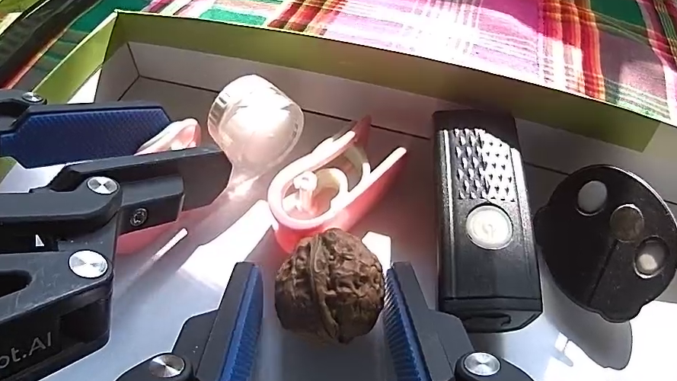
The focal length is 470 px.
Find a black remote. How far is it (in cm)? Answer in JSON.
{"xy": [488, 257], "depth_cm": 11.0}
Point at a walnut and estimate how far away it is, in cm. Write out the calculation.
Position in the image: (331, 285)
Endpoints: (278, 269), (383, 299)
Apparent size = sqrt((383 - 278)**2 + (299 - 269)**2) = 109 px
Actual size ~ 2.7 cm
Distance from the camera = focal length * actual size / apparent size = 470 * 2.7 / 109 = 11.6 cm
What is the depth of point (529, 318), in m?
0.105
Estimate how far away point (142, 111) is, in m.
0.142
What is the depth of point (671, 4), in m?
0.235
